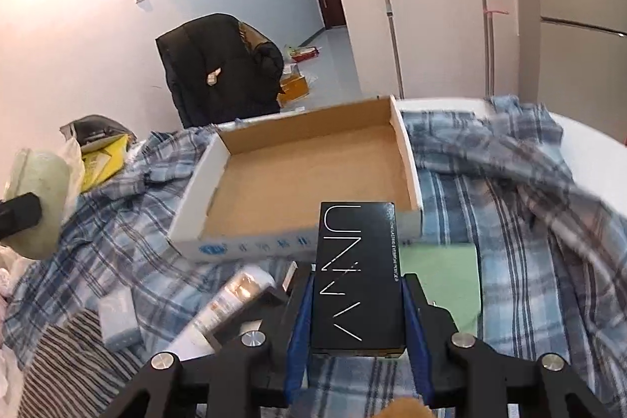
**Question:** the black carton how wide
**Answer:** 0.032 m.

**Question:** what is distance of the black carton to the camera
**Answer:** 0.105 m.

**Question:** distance from camera to the plaid shirt?
**Answer:** 0.185 m.

